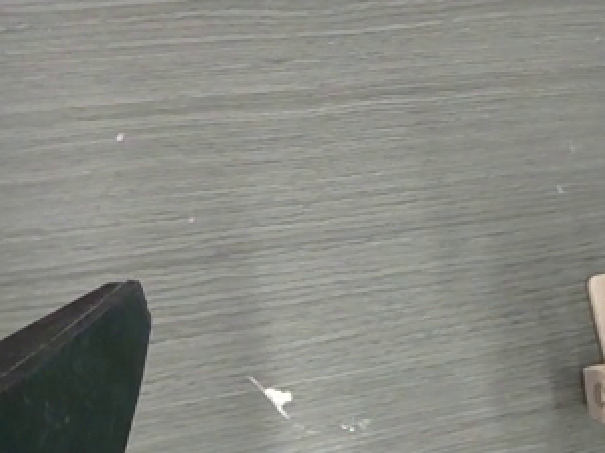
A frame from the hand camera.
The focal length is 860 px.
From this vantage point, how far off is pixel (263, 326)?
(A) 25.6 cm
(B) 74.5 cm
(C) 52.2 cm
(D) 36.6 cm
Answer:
D
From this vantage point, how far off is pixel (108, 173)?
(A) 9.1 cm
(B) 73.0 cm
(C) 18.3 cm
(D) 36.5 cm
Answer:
D
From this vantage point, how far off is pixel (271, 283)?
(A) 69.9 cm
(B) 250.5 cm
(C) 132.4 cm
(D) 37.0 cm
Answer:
D
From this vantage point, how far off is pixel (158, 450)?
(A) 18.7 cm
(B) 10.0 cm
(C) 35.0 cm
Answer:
C
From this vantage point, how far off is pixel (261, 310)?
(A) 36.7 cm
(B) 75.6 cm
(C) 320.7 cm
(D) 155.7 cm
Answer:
A
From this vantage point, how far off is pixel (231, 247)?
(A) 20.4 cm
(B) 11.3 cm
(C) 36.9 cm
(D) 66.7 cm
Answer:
C
